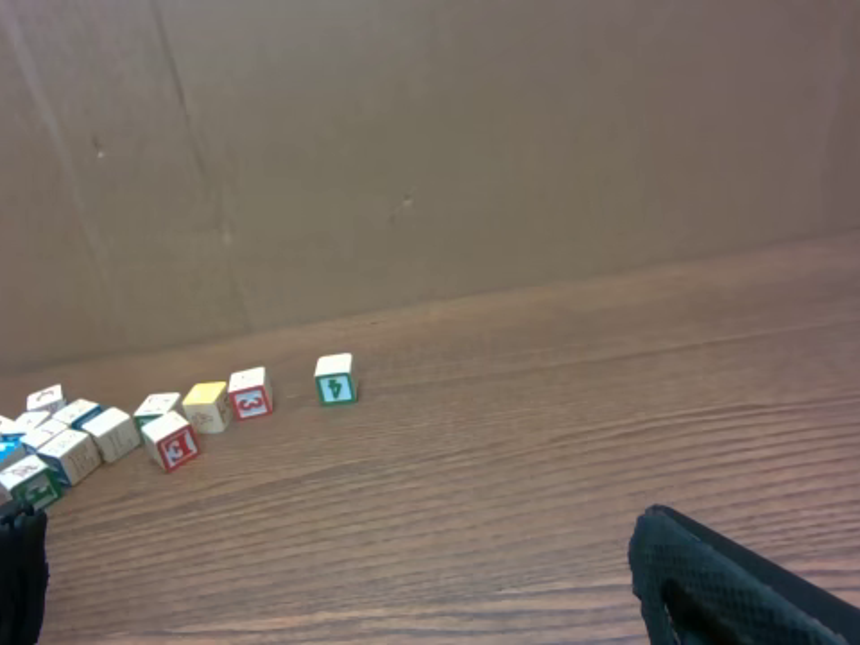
Query: The red-lettered cube at (172, 441) — how wide is it in reality? Use a full sentence.
Result: The physical width of the red-lettered cube at (172, 441) comes out to 3.5 centimeters.
